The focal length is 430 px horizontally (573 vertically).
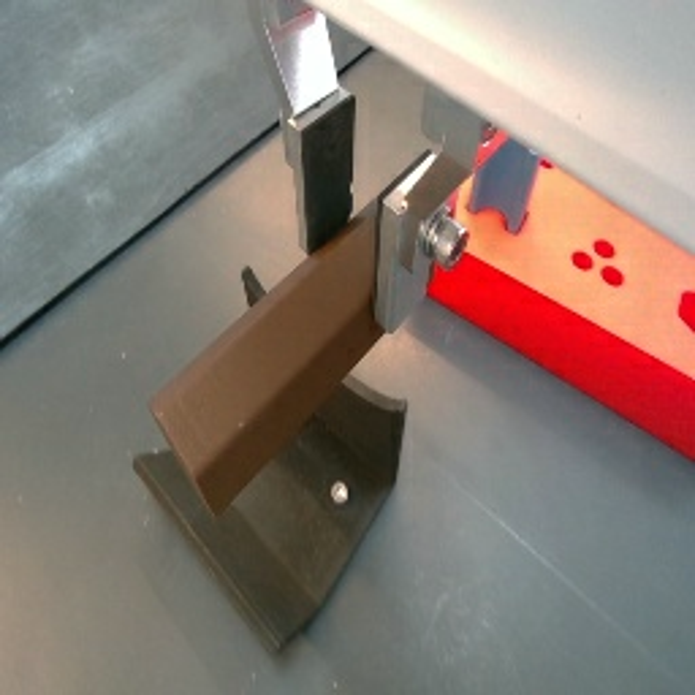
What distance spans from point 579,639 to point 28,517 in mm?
337

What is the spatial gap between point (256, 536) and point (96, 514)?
108 millimetres

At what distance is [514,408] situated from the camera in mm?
297

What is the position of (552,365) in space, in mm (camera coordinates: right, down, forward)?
(154, 10, 305)

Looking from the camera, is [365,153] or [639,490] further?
[365,153]

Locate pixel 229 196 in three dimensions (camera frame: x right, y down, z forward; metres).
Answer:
(-0.107, -0.110, 0.411)

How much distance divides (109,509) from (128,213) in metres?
0.20

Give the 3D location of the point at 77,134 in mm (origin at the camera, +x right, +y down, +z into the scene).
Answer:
(-227, -138, 362)

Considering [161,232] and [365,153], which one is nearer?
[161,232]

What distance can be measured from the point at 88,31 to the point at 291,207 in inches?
8.32

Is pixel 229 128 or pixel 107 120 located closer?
pixel 107 120

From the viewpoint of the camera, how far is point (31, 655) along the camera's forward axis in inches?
9.25

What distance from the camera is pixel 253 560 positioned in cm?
23.6

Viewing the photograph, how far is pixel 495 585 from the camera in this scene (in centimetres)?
24.4

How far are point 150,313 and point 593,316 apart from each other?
0.33 meters

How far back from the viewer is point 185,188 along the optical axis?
0.41 metres

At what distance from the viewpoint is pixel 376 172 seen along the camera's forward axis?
0.42 meters

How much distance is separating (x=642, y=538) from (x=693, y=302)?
0.13 metres

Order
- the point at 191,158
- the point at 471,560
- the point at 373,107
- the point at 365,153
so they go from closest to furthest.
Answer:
the point at 471,560, the point at 191,158, the point at 365,153, the point at 373,107

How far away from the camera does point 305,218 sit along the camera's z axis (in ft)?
0.51

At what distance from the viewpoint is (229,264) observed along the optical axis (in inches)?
14.53

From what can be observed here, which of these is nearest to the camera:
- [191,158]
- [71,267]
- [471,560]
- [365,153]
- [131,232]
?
[471,560]

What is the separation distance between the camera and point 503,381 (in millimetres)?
307
